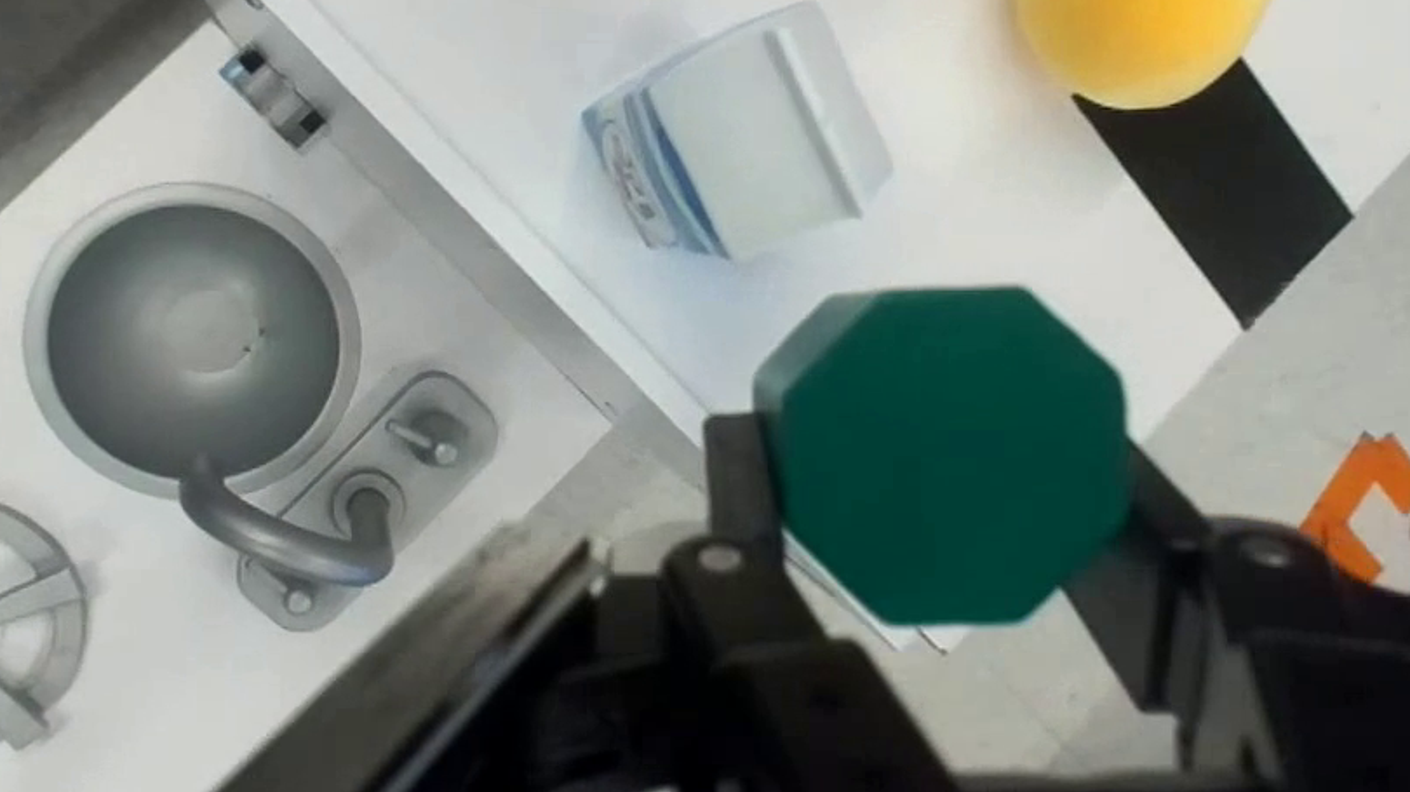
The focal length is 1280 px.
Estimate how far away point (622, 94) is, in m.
0.28
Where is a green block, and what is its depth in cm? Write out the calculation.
Position in the image: (933, 397)
Opposite edges: (771, 461), (1128, 451)
Apparent size = √((1128 - 771)² + (461 - 451)²) = 357 px
Real size ≈ 4.1 cm
Distance from the camera = focal length × real size / apparent size = 1280 × 4.1 / 357 = 14.7 cm
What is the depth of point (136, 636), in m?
0.67
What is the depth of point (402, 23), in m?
0.31
